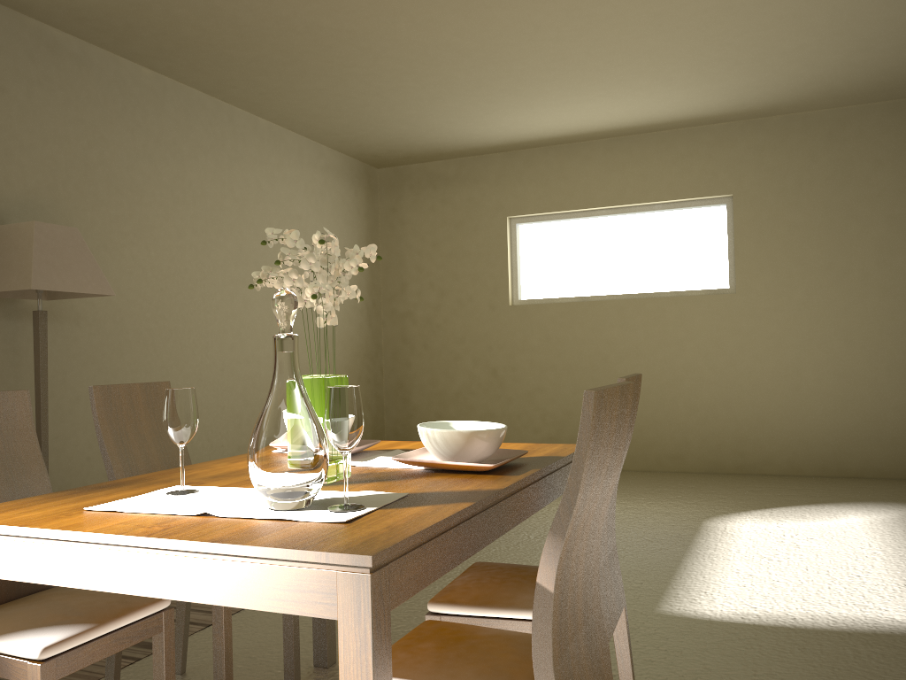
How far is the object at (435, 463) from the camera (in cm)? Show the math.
Edge pixels: (392, 457), (515, 459)
Physical size: about 32.0 cm
Size in the image = sqrt((515 - 392)^2 + (459 - 457)^2) = 123 px
Focal length: about 780 px
Depth = focal length * physical size / size in the image = 780 * 32.0 / 123 = 202.9 cm
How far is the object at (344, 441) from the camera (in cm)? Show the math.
Edge pixels: (343, 385), (344, 513)
Physical size: about 24.2 cm
Size in the image = sqrt((344 - 343)^2 + (513 - 385)^2) = 128 px
Depth = focal length * physical size / size in the image = 780 * 24.2 / 128 = 147.5 cm
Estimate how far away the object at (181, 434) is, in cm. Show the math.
Edge pixels: (179, 388), (184, 495)
Physical size: about 23.7 cm
Size in the image = sqrt((184 - 179)^2 + (495 - 388)^2) = 107 px
Depth = focal length * physical size / size in the image = 780 * 23.7 / 107 = 172.8 cm
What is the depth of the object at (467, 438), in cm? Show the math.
Edge pixels: (418, 434), (505, 434)
Physical size: about 22.5 cm
Size in the image = 505 - 418 = 87 px
Depth = focal length * physical size / size in the image = 780 * 22.5 / 87 = 201.7 cm
